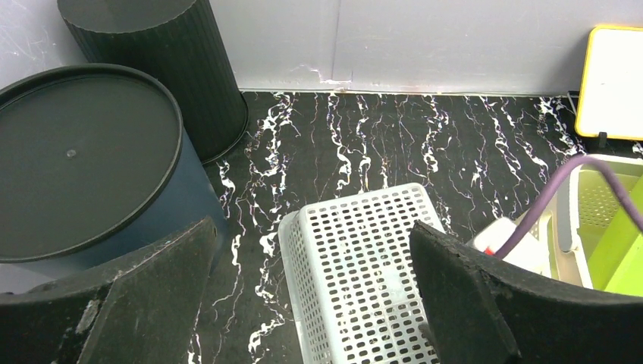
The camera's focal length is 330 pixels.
Prompt: From the camera's view, which way would the round black lid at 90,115 have to be slid to move it toward the gripper, right or left?
Response: right

Prompt: If the picture loses rows of pixels from its bottom, does the round black lid outlast the black ribbed cylinder at 155,36?
Response: no

Prompt: Suppose the photo is turned upside down. Does the round black lid end up nearer the bottom than the black ribbed cylinder at 155,36?
Response: no

Prompt: If only the black ribbed cylinder at 155,36 can be moved, which way, right or left, should it go in the camera image to line up with the gripper?
Response: right

Prompt: In a left-right mirrored copy of this photo, which side shows the black ribbed cylinder at 155,36, left or right?
Response: right

